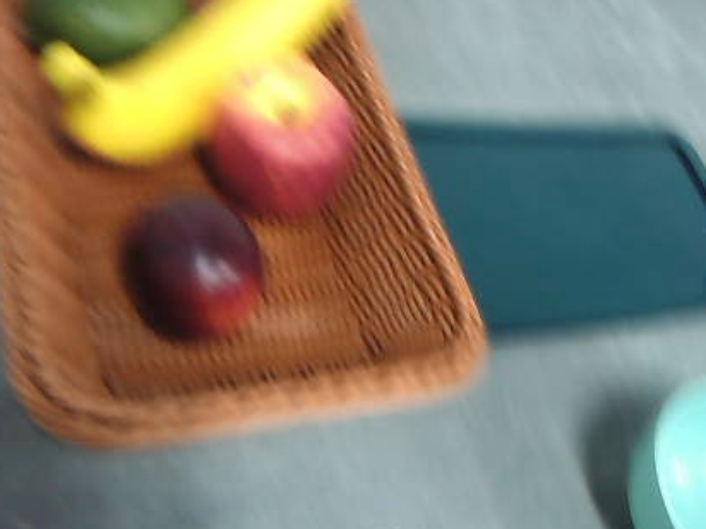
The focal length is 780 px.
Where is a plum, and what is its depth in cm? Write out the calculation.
Position in the image: (194, 269)
Endpoints: (158, 205), (228, 331)
Size in pixels = sqrt((228 - 158)**2 + (331 - 205)**2) = 144 px
True size ~ 5.9 cm
Distance = focal length * true size / size in pixels = 780 * 5.9 / 144 = 32.0 cm
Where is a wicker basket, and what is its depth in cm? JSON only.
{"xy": [391, 329], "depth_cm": 38.4}
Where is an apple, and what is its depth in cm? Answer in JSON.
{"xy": [280, 134], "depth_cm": 35.5}
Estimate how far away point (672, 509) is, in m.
0.364
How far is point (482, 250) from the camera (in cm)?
46.1
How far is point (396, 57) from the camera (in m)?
0.521
